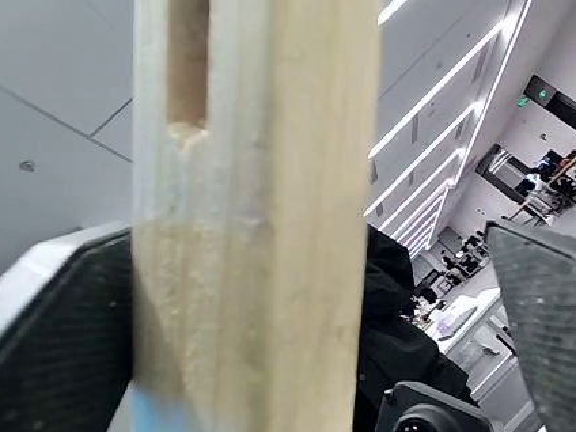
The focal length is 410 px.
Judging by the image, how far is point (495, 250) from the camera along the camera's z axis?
90mm

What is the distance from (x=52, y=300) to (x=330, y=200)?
43mm

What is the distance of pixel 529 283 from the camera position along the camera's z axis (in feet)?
0.245

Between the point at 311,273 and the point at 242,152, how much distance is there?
0.019 metres

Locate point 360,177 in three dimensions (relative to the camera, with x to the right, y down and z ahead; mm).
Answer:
(10, -5, 57)

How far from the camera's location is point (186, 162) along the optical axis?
6.3cm

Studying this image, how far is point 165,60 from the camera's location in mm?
64

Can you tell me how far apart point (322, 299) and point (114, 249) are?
4.0 cm

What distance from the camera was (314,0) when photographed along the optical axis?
4.8cm

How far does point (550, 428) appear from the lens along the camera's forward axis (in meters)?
0.069

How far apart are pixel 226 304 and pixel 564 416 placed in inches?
2.28

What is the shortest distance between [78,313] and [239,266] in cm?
2.8

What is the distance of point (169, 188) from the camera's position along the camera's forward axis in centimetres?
6.7

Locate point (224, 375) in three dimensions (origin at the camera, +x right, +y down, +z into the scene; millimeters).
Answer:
(-9, 24, 64)

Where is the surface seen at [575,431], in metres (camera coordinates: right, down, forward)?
(0.045, 0.034, 0.062)

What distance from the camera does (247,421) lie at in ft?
0.206

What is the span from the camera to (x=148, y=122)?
0.069m

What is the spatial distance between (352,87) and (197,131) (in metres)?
0.025
